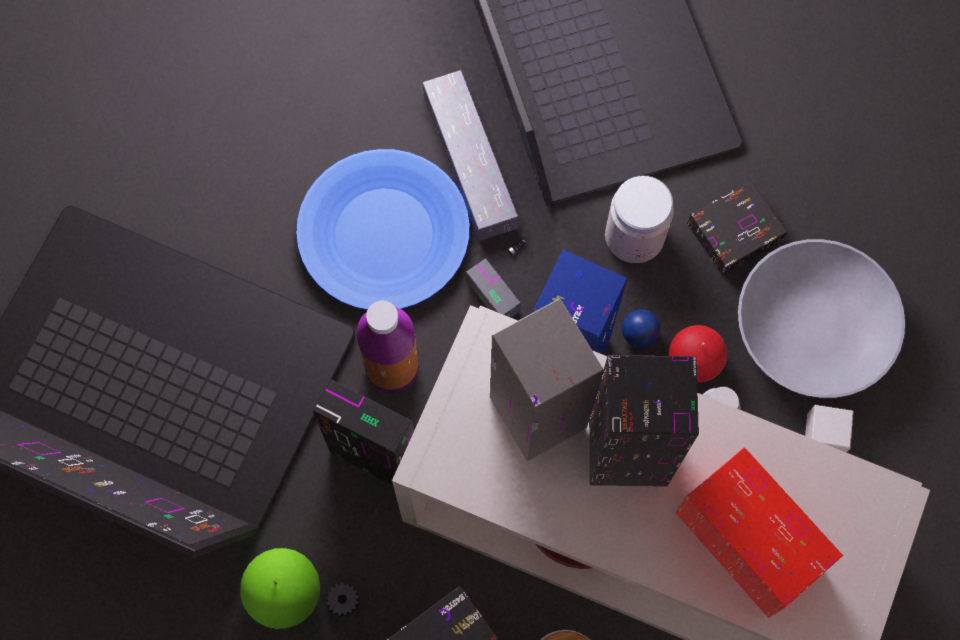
**Nearer to camera: the box at (x=362, y=431), or the plate at (x=383, y=229)?**
the box

**How much distance separates the camera from the gear at (x=347, y=604)? Write numbers in words.**
one hundred fifty-three centimetres

**Distance from camera to the jar at (x=639, y=219): does it exceed 100 centimetres?**
yes

**depth from camera for pixel (x=209, y=317)
Write numbers in words.**
one hundred sixty-two centimetres

**Is it more than 200 centimetres from the camera to pixel (x=160, y=419)?**
no

